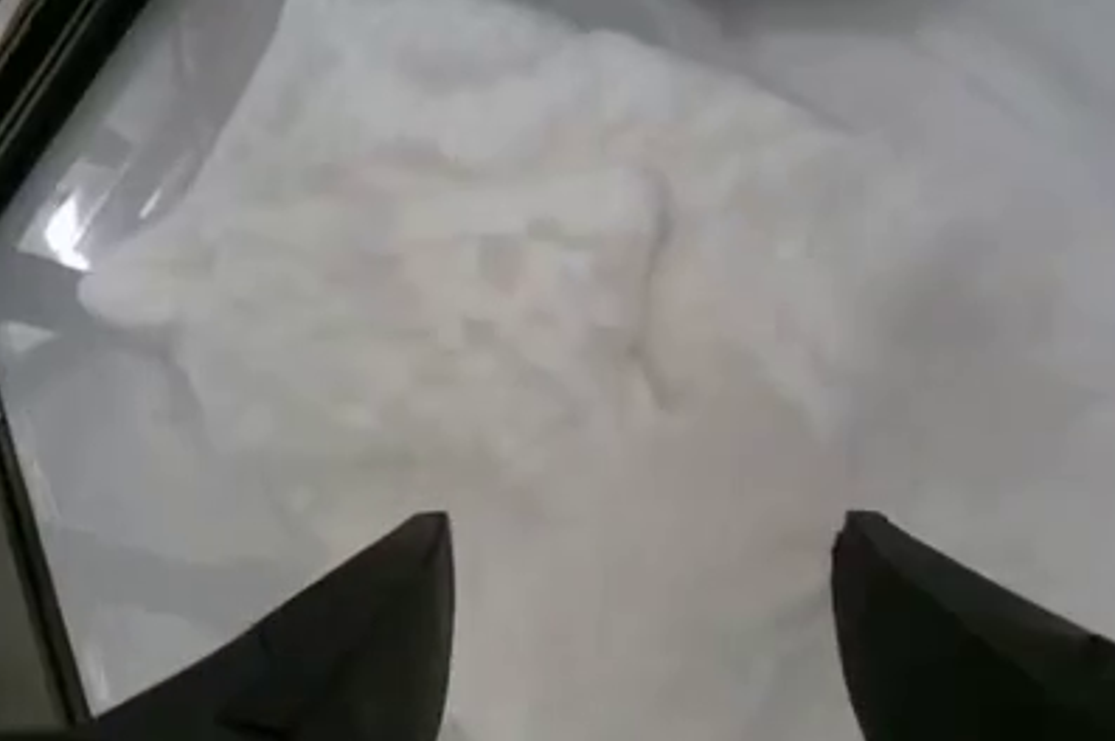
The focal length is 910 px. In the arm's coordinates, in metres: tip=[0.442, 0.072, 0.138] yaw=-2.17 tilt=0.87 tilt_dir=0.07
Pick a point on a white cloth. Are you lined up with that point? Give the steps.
White cloth: at (565, 301)
Where the gripper would land if lowered vertically: (931, 606)
Gap right in the image ≈ -0.095 m
Gap up in the image ≈ 0.094 m
Image right, in the arm's axes = (cos(yaw), sin(yaw)) = (cos(-2.17), sin(-2.17)) = (-0.564, -0.826)
Image up, in the arm's axes = (-sin(yaw), cos(yaw)) = (0.826, -0.564)
Move = gap right · image right + gap up · image up = -0.095 · (-0.564, -0.826) + 0.094 · (0.826, -0.564) = (0.131, 0.025) m
Target = tip + move = (0.442, 0.072) + (0.131, 0.025) = (0.573, 0.097) m
Length of the move = √(0.131² + 0.025²) = 0.133 m
Lined up (within 0.02 m)? 0.133 ≥ 0.02, so no
